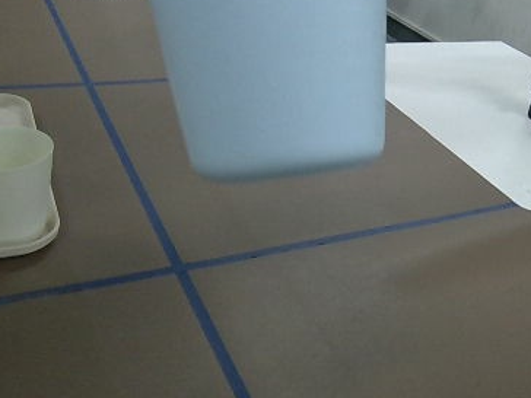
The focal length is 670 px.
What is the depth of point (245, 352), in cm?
51.3
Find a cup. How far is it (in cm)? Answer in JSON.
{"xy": [2, 164], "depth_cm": 57.8}
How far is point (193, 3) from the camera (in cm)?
19.3
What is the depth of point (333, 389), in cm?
49.5
